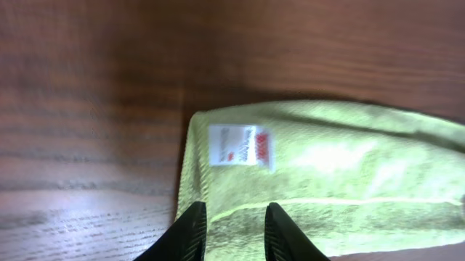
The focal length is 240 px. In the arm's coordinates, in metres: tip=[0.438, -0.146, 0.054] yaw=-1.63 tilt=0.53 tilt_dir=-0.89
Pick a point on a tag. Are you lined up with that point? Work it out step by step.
Tag: at (241, 147)
Going straight down, the gripper lands at: (198, 177)
Error right in the picture ≈ 0.027 m
Error up in the picture ≈ 0.018 m
Picture right, in the arm's axes = (cos(yaw), sin(yaw)) = (cos(-1.63), sin(-1.63)) = (-0.059, -0.998)
Picture up, in the arm's axes = (-sin(yaw), cos(yaw)) = (0.998, -0.059)
Move = error right × picture right + error up × picture up = 0.027 × (-0.059, -0.998) + 0.018 × (0.998, -0.059) = (0.016, -0.028) m
New position = tip + move = (0.438, -0.146) + (0.016, -0.028) = (0.454, -0.174) m
Distance to move = √(0.016² + (-0.028)²) = 0.032 m
Lined up (within 0.02 m)? 0.032 ≥ 0.02, so no
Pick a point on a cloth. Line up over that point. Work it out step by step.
Cloth: at (365, 183)
Going straight down, the gripper lands at: (198, 177)
Error right in the picture ≈ 0.142 m
Error up in the picture ≈ -0.021 m
Picture right, in the arm's axes = (cos(yaw), sin(yaw)) = (cos(-1.63), sin(-1.63)) = (-0.059, -0.998)
Picture up, in the arm's axes = (-sin(yaw), cos(yaw)) = (0.998, -0.059)
Move = error right × picture right + error up × picture up = 0.142 × (-0.059, -0.998) + (-0.021) × (0.998, -0.059) = (-0.029, -0.140) m
New position = tip + move = (0.438, -0.146) + (-0.029, -0.140) = (0.409, -0.286) m
Distance to move = √((-0.029)² + (-0.140)²) = 0.143 m
Lined up before the move (within 0.02 m)? 0.143 ≥ 0.02, so no
